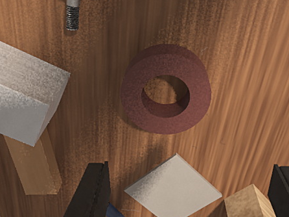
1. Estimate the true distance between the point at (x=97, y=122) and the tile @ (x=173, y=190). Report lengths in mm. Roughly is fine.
My estimate is 89 millimetres.
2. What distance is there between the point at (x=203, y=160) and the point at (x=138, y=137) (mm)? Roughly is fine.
About 56 millimetres apart.
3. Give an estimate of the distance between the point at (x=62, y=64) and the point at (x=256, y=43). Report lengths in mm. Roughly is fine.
The distance is about 131 millimetres.
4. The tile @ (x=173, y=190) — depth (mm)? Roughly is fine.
The tile @ (x=173, y=190) sits about 266 millimetres away.
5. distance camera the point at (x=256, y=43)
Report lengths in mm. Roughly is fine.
That's 199 millimetres.
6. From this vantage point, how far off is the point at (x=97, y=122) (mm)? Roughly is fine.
I'd say 239 millimetres.
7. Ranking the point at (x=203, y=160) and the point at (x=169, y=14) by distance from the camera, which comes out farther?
The point at (x=203, y=160) is the farther one.
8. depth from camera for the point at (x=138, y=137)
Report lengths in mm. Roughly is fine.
I'd estimate 244 millimetres.
